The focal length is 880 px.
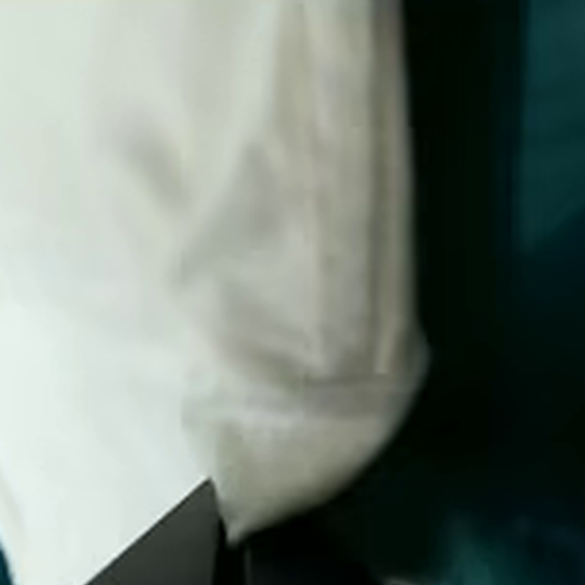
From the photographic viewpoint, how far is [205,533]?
0.133m

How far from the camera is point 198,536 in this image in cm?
13.1

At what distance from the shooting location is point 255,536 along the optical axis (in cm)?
13.3

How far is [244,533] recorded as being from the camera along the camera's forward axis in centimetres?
13.6

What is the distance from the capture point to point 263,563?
0.123 meters

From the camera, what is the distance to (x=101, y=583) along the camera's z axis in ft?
0.372
